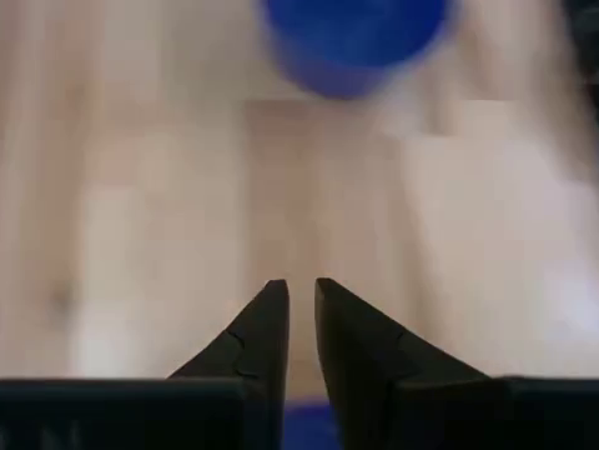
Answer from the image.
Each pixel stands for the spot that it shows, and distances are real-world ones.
Operator: distance pixel (552, 86) and pixel (493, 36)
A rough figure will do.
Robot: Estimated: 57 mm.
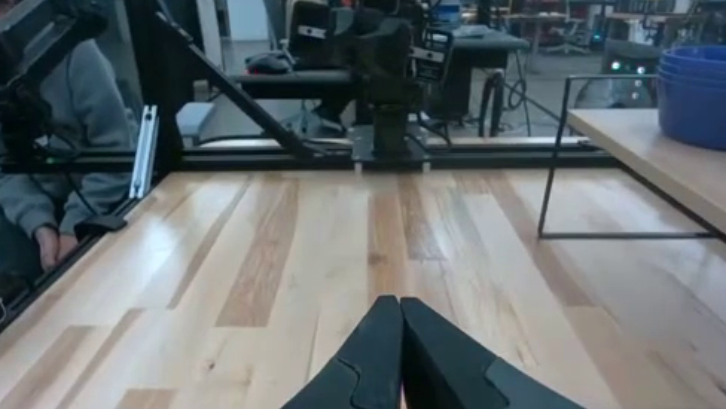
Operator: distance pixel (183, 200) and pixel (713, 79)
A rough figure will do.
Robot: Estimated: 588 mm.
